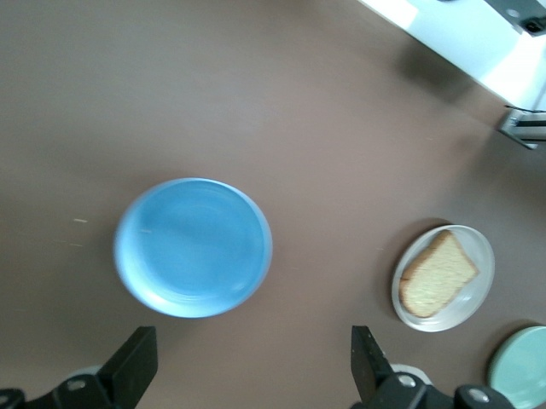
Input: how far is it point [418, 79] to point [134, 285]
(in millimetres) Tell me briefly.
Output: Somewhere around 507 mm.
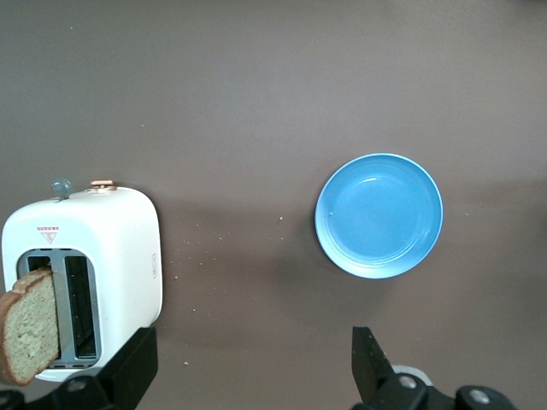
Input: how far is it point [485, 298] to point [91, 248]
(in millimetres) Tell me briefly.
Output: Somewhere around 609 mm.
